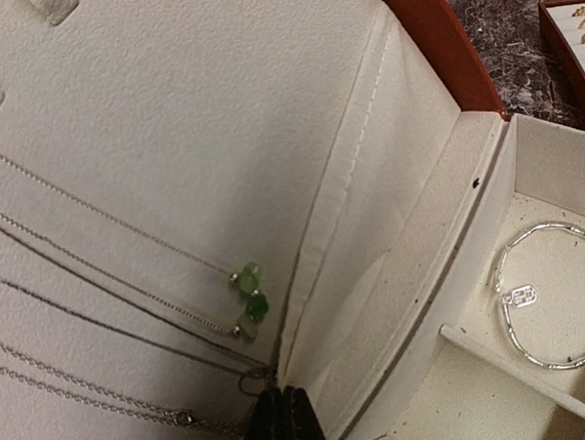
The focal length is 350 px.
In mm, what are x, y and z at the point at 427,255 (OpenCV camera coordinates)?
(44, 12, 109)

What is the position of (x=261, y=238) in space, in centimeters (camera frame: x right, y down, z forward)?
(-0.8, 0.5, 8.8)

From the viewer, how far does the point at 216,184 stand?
0.08 m

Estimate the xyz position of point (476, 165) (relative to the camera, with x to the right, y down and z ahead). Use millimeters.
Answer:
(65, -19, 111)

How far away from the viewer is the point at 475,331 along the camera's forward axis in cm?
13.1

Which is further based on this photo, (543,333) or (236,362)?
(543,333)

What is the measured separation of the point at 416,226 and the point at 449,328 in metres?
0.04

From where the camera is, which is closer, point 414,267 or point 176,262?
point 176,262

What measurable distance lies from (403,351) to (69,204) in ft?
0.33

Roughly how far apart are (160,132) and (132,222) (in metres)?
0.02

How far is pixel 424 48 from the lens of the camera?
0.10 metres

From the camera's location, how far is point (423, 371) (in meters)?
0.13

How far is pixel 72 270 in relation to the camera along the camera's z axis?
63 mm

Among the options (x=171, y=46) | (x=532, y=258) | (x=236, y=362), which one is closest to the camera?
(x=171, y=46)

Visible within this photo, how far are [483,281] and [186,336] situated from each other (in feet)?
0.41

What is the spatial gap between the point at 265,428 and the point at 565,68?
24.4 cm

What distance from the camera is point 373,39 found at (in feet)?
0.32

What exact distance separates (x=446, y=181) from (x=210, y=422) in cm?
10.9

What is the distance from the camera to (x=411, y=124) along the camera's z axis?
10.9 centimetres

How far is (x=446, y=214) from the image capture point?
111 millimetres

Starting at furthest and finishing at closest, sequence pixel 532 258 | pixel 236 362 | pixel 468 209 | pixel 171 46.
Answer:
pixel 532 258 → pixel 468 209 → pixel 236 362 → pixel 171 46

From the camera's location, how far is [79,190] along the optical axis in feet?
0.20
